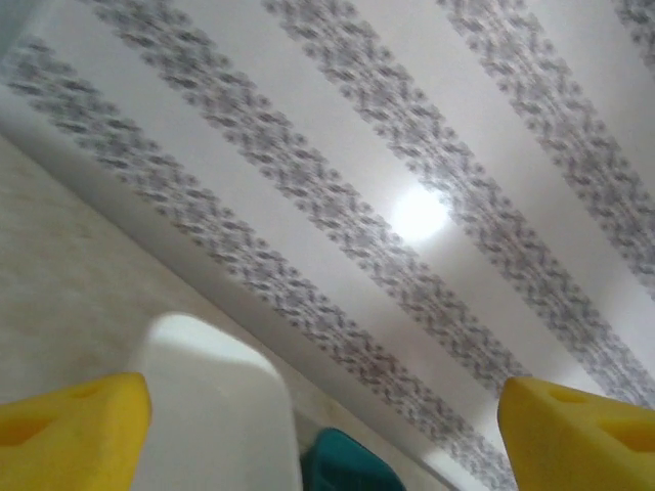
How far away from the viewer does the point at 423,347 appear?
1.983 ft

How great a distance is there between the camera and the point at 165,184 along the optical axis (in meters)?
0.50

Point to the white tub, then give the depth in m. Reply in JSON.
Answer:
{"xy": [209, 410], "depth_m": 0.397}

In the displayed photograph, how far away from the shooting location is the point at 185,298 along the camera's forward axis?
0.50 m

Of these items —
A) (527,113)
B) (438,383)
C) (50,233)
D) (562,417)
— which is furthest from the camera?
(438,383)

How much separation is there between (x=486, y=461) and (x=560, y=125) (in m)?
0.57

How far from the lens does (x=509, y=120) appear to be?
18.63 inches

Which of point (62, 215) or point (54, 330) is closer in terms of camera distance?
point (54, 330)

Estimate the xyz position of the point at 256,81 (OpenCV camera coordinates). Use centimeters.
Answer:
(-7.3, -19.0, 45.4)

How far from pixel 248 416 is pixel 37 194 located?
326 millimetres

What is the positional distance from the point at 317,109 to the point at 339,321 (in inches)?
11.56

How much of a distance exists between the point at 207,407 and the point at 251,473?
0.08 m

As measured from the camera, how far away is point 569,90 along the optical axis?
0.46 metres

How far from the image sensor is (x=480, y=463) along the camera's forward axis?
0.71m

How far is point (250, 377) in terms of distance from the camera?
0.42m

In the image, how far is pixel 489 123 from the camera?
18.68 inches

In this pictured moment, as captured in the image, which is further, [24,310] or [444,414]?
[444,414]

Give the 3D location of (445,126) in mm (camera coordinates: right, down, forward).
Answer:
(148, -145, 475)
